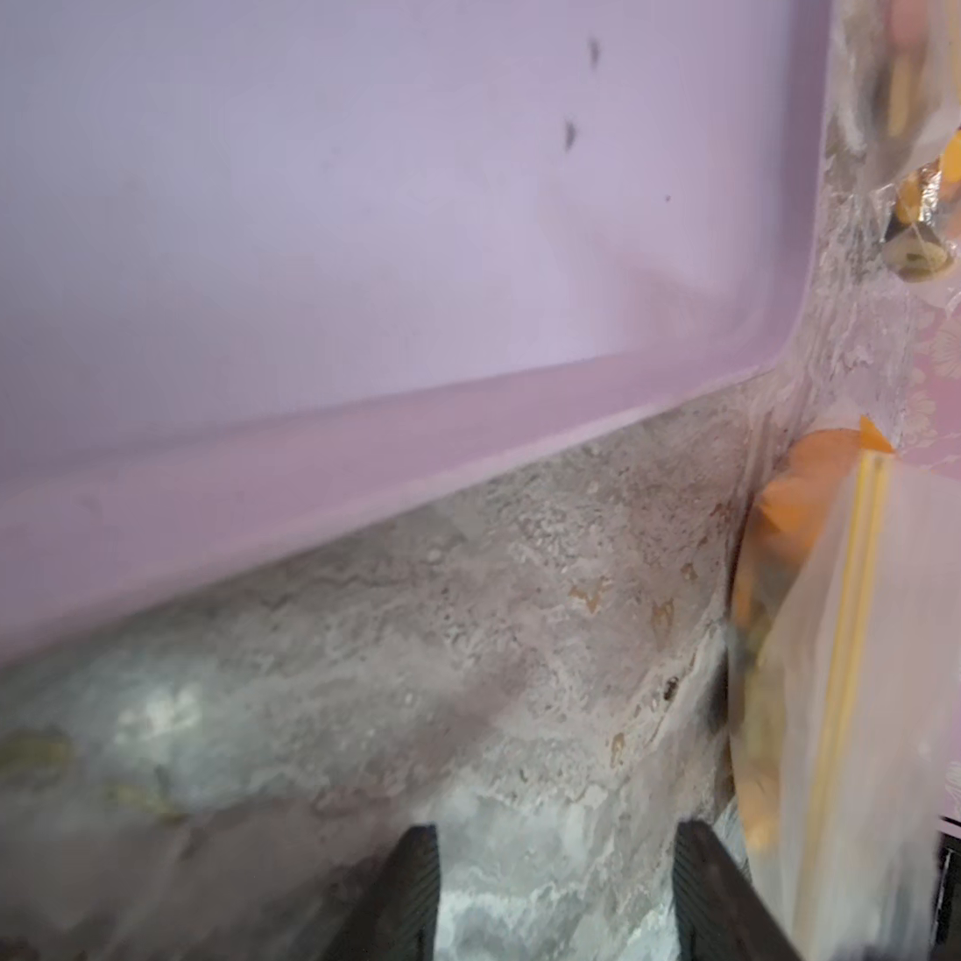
Shift needed to aim at the lilac tray @ [178, 279], excluding any forward motion? A rough figure will do. -> Left by 36 millimetres; up by 82 millimetres
